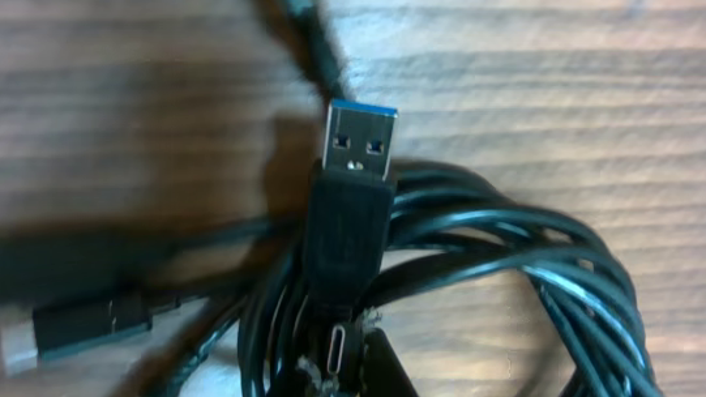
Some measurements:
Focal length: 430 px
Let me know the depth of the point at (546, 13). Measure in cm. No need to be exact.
about 11 centimetres
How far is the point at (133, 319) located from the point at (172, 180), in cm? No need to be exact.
about 3 centimetres
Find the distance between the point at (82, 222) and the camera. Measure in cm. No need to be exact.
about 10 centimetres
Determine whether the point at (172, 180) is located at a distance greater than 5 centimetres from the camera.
yes
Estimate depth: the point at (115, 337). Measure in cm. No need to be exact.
about 9 centimetres
